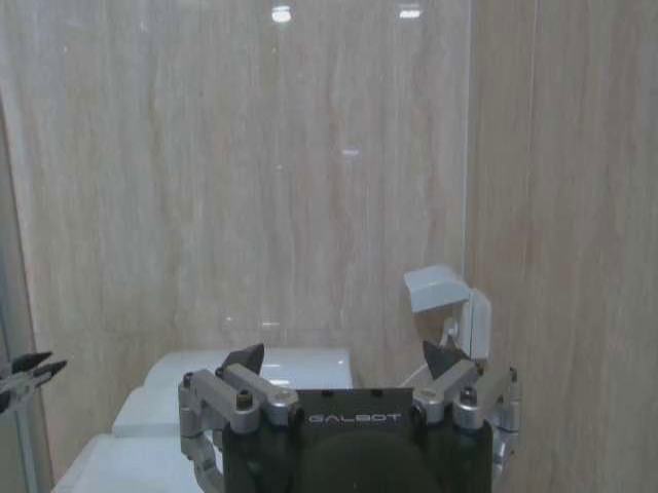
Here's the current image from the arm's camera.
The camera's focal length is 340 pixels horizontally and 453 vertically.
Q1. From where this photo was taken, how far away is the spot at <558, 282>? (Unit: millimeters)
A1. 454

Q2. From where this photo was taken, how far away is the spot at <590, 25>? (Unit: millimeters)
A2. 396

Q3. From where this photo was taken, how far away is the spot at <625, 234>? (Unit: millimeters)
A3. 348

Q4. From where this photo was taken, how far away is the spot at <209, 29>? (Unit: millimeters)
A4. 745

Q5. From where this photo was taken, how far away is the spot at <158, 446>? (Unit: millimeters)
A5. 501

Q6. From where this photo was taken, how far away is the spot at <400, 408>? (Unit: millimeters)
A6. 143

